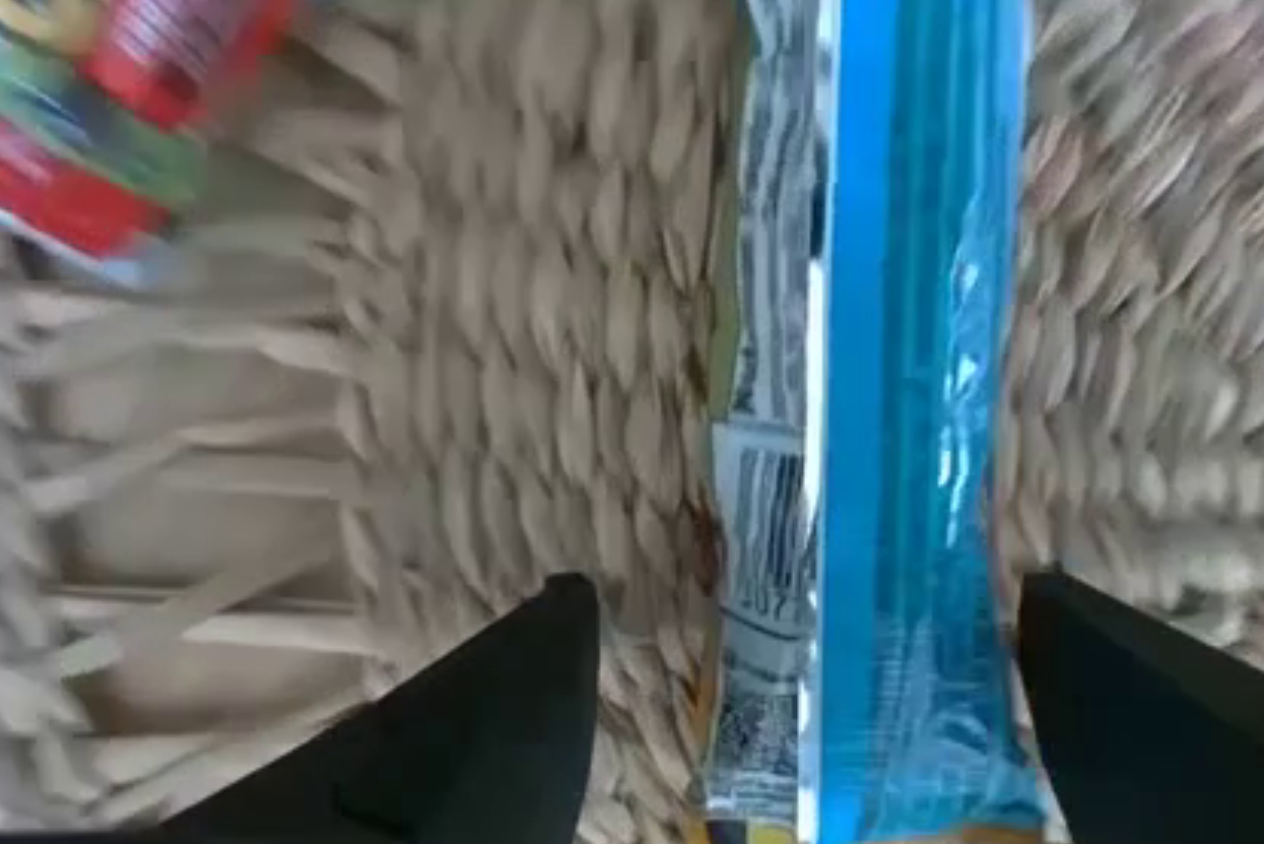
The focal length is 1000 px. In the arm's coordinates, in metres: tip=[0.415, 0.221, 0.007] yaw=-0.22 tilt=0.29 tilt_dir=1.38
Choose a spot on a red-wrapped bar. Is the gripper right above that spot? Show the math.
Red-wrapped bar: at (74, 68)
Going straight down, the gripper lands at: (831, 623)
Offset right in the picture ~ -0.067 m
Offset up in the picture ~ 0.054 m
Picture right, in the arm's axes = (cos(yaw), sin(yaw)) = (cos(-0.22), sin(-0.22)) = (0.976, -0.218)
Picture up, in the arm's axes = (-sin(yaw), cos(yaw)) = (0.218, 0.976)
Move = offset right * picture right + offset up * picture up = -0.067 * (0.976, -0.218) + 0.054 * (0.218, 0.976) = (-0.054, 0.067) m
Goal = tip + move = (0.415, 0.221) + (-0.054, 0.067) = (0.361, 0.288) m
Length of the move = sqrt((-0.054)**2 + 0.067**2) = 0.086 m
Lined up (within 0.02 m)? 0.086 >= 0.02, so no
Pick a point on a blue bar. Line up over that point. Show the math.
Blue bar: at (912, 373)
Going straight down, the gripper lands at: (831, 623)
Offset right in the picture ~ 0.005 m
Offset up in the picture ~ 0.028 m
Picture right, in the arm's axes = (cos(yaw), sin(yaw)) = (cos(-0.22), sin(-0.22)) = (0.976, -0.218)
Picture up, in the arm's axes = (-sin(yaw), cos(yaw)) = (0.218, 0.976)
Move = offset right * picture right + offset up * picture up = 0.005 * (0.976, -0.218) + 0.028 * (0.218, 0.976) = (0.011, 0.026) m
Goal = tip + move = (0.415, 0.221) + (0.011, 0.026) = (0.426, 0.247) m
Length of the move = sqrt(0.011**2 + 0.026**2) = 0.028 m
Lined up before the move (within 0.02 m)? 0.028 >= 0.02, so no
